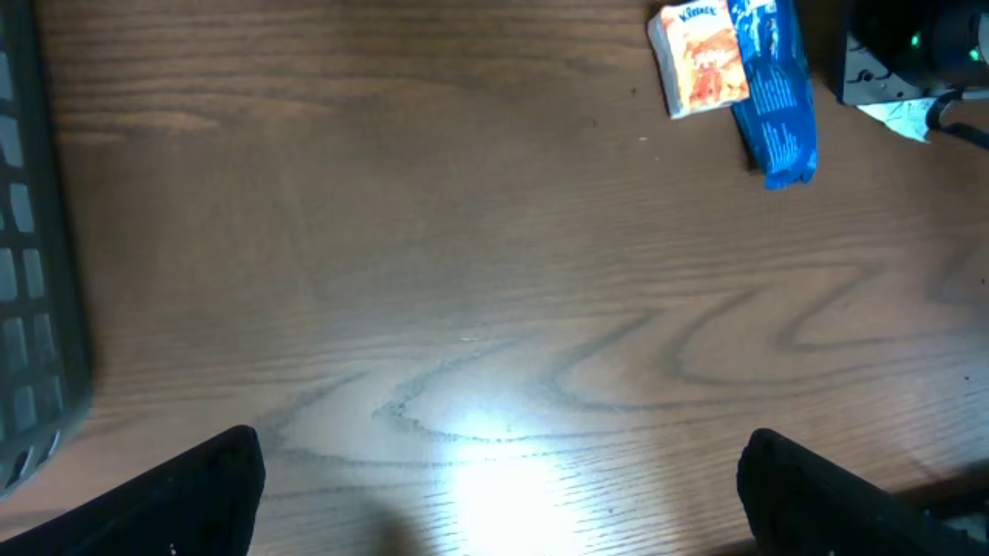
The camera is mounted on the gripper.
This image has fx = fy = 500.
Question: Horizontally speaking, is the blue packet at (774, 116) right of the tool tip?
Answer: Yes

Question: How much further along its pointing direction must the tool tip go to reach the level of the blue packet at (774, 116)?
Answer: 310 mm along the approach axis.

